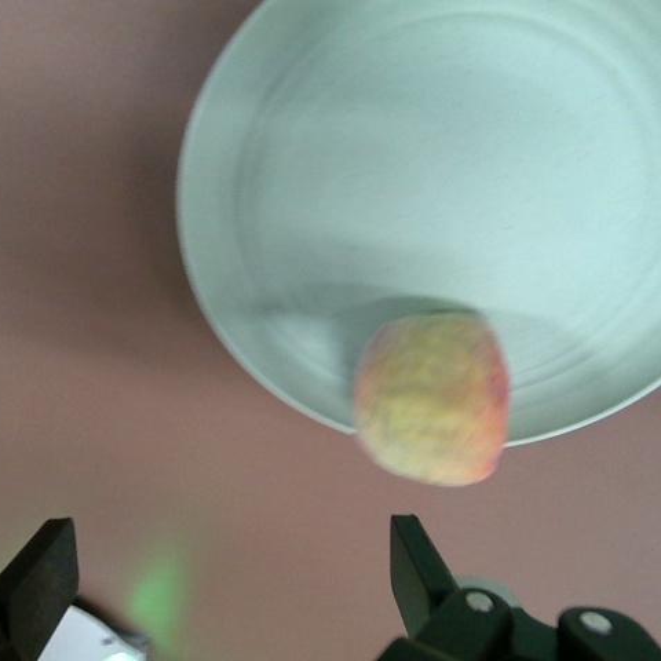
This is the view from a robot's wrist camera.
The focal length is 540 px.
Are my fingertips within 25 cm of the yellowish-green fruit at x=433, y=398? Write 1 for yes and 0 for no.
1
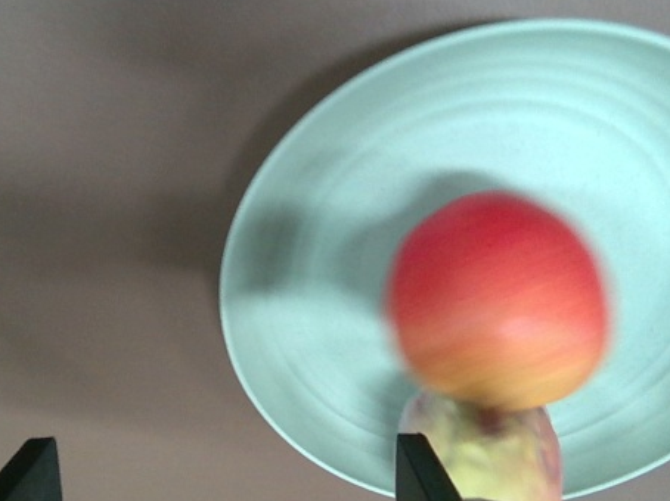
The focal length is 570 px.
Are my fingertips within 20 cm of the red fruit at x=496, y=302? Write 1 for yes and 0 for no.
1
